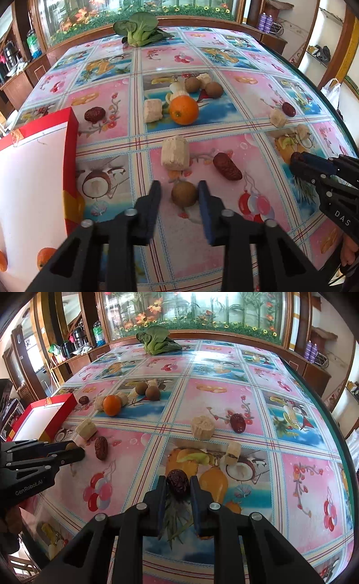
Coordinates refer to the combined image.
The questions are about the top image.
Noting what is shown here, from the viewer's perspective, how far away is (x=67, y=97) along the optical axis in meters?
0.197

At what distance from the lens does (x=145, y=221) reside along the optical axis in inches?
2.89

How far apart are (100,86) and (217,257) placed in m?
0.277

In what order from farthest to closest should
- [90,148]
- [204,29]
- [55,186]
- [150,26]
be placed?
[204,29] → [150,26] → [90,148] → [55,186]

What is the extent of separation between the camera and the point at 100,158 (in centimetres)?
13.8

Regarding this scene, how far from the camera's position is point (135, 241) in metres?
0.063

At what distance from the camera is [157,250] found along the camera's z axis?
94 mm

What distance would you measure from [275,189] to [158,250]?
0.127 meters

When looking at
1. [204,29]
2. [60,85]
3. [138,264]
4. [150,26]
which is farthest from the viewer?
[204,29]

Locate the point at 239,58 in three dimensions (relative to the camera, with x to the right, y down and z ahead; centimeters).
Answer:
(15.1, -22.2, 30.3)

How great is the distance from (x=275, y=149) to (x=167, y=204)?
0.142m

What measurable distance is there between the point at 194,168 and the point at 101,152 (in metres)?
0.099

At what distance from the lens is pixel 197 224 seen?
108 millimetres

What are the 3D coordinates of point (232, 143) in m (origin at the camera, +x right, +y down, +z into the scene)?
(0.058, -0.004, 0.155)

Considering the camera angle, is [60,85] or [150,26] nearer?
[60,85]

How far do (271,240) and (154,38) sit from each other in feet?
1.442

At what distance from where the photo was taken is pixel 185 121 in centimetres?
15.3

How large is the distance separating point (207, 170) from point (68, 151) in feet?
0.462

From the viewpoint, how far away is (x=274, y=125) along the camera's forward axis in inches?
6.95

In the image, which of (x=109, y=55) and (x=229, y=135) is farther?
(x=109, y=55)

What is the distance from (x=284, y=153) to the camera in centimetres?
15.1

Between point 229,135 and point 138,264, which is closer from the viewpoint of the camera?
point 138,264

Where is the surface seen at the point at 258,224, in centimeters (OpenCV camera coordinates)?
(4.6, 4.5, 6.7)
